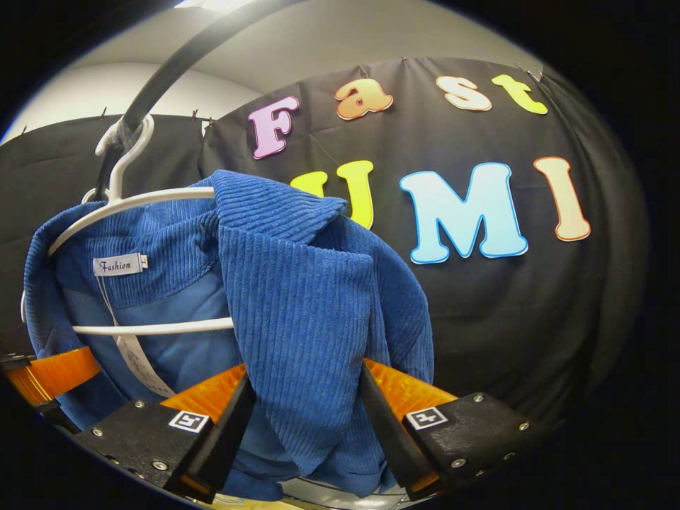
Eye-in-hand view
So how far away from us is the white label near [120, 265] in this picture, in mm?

Maybe 104 mm.

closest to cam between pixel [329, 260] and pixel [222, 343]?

Pixel [329, 260] is closest.

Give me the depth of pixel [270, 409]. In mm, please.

Around 94 mm.

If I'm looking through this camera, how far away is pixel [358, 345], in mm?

112 mm or so.

